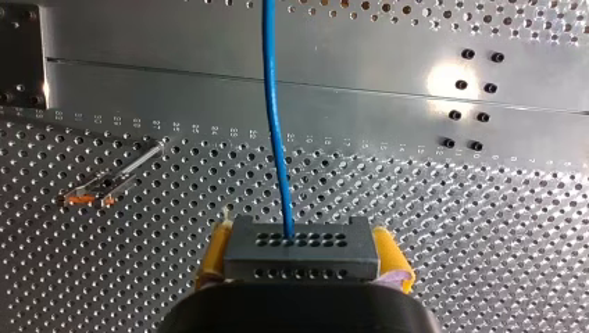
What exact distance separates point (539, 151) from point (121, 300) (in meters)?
0.500

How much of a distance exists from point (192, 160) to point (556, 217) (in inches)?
16.08

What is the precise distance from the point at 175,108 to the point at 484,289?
408 mm

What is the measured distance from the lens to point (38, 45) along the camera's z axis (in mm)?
408

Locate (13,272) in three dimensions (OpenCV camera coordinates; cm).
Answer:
(-32.8, 11.0, 48.6)

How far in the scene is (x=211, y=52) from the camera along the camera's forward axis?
1.363ft

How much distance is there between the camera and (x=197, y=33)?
41.0 centimetres

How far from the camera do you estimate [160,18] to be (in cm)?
40.6

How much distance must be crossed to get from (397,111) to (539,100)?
0.145m

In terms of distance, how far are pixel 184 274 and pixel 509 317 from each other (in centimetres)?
39.4

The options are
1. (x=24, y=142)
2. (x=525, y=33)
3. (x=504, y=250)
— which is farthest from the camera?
(x=504, y=250)

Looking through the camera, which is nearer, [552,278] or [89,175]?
[89,175]

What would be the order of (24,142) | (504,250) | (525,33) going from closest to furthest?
(525,33), (24,142), (504,250)

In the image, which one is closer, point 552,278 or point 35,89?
point 35,89

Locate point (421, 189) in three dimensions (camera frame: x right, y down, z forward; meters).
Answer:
(0.138, 0.012, 0.460)

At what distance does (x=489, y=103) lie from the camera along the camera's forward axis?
431 millimetres

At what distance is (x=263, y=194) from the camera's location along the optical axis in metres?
0.460

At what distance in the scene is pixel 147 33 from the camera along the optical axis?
1.344ft

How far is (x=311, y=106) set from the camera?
1.416 feet

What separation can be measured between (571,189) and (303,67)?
32.3 centimetres

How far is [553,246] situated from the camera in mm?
482

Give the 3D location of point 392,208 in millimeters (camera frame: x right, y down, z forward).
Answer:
(107, 34, 467)
